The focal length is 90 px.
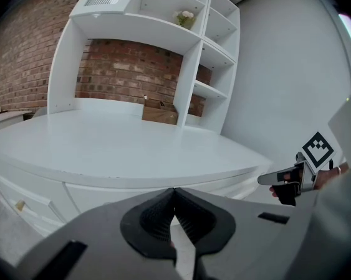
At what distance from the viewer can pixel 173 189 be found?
0.320 feet

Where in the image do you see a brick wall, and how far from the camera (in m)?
(122, 72), 0.521 m

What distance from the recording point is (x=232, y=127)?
33.17 inches

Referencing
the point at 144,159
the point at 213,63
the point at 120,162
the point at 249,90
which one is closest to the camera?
the point at 120,162

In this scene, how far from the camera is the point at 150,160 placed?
0.468ft

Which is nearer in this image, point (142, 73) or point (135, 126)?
point (135, 126)

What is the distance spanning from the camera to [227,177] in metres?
0.16

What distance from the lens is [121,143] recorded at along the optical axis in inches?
6.80

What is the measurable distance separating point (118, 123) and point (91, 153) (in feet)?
0.76

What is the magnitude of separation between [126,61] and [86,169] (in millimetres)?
757

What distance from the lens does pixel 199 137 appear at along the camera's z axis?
0.37 metres

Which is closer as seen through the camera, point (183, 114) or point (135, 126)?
point (135, 126)

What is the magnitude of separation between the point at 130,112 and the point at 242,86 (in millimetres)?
1009

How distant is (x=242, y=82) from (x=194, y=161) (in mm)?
1020

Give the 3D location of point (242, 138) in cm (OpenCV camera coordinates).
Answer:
(59.0, -1.0, 74.0)

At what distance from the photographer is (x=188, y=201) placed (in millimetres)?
77

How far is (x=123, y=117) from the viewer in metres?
0.44

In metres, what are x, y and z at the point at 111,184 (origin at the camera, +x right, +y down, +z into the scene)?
(-0.072, 0.050, 0.087)
